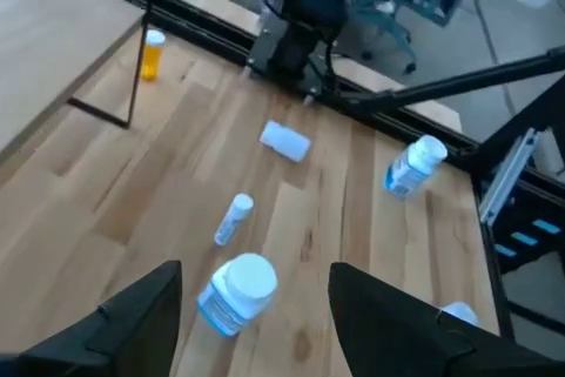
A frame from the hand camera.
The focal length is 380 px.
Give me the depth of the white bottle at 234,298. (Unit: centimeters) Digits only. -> 31
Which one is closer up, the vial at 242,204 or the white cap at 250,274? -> white cap
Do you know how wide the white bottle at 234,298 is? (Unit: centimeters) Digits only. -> 5
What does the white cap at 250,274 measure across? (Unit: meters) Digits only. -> 0.04
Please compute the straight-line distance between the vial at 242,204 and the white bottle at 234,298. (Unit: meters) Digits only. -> 0.09
